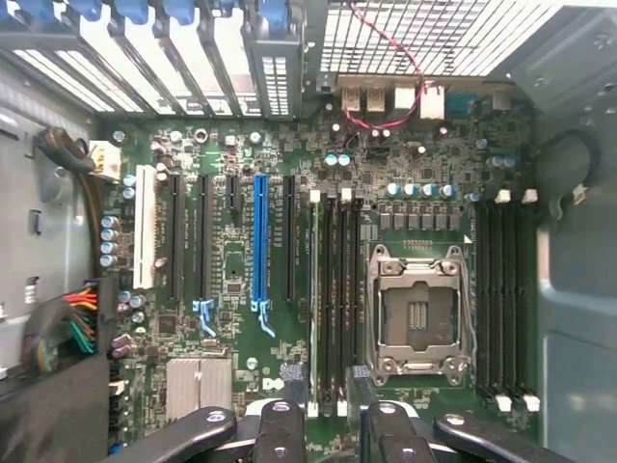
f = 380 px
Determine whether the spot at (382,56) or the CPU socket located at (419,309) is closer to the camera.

spot at (382,56)

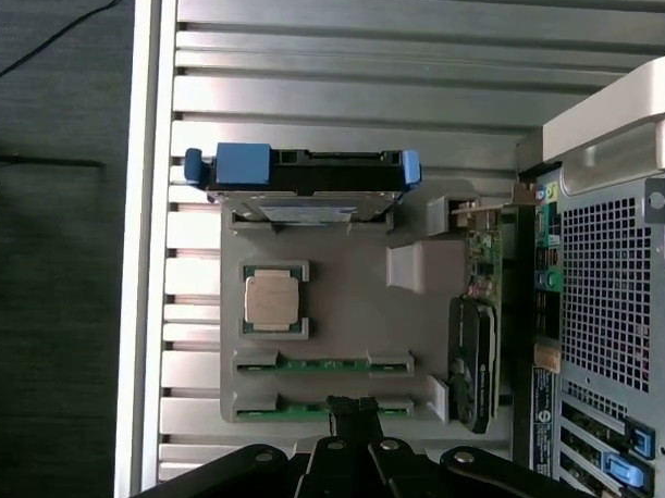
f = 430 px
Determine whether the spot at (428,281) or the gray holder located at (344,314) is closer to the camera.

spot at (428,281)

